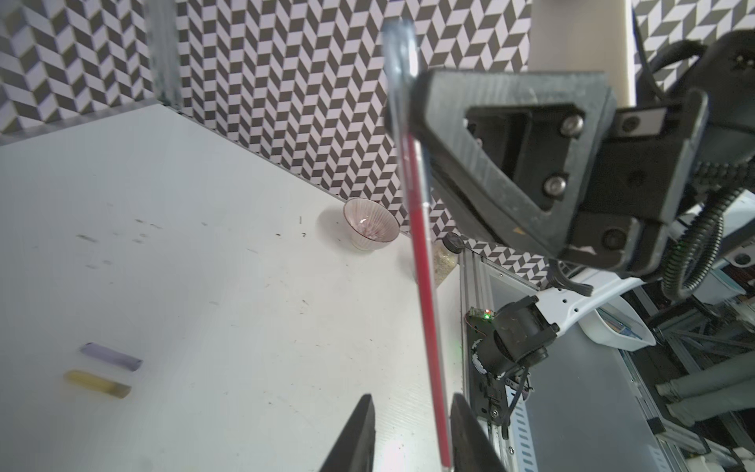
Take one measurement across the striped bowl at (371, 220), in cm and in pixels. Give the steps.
Actual size ≈ 9.2 cm
Edges: (350, 228), (392, 215)
Size in pixels = √((392 - 350)² + (228 - 215)²) = 44 px
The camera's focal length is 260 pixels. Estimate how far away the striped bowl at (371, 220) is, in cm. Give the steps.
Distance from the camera = focal length × actual size / size in pixels = 260 × 9.2 / 44 = 54.4 cm
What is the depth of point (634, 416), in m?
0.597
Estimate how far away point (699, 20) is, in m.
0.403
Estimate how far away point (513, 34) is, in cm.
44.3
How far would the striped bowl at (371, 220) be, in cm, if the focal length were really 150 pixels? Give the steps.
Distance from the camera = focal length × actual size / size in pixels = 150 × 9.2 / 44 = 31.4 cm
